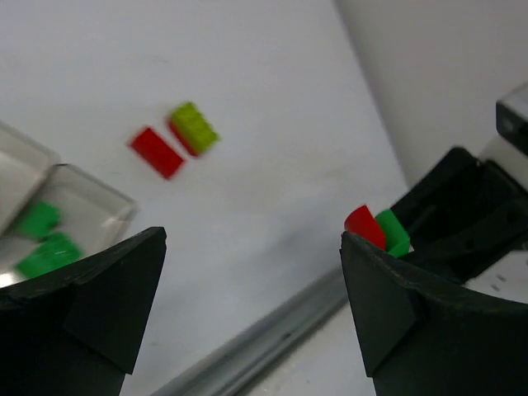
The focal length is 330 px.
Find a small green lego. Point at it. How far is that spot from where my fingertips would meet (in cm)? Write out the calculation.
Where the fingertips would meet: at (250, 237), depth ≈ 14.9 cm
Small green lego: at (35, 223), depth ≈ 28.7 cm
Forward = object depth - fingertip depth = 28.7 - 14.9 = 13.8 cm
Right of the fingertips ≈ -19.8 cm
Down from the fingertips ≈ 0.3 cm
Distance = √(forward² + right² + down²) = √(13.8² + (-19.8)² + 0.3²) = 24.1 cm
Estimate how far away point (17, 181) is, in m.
0.31
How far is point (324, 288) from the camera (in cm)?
54.0
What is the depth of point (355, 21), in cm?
84.4
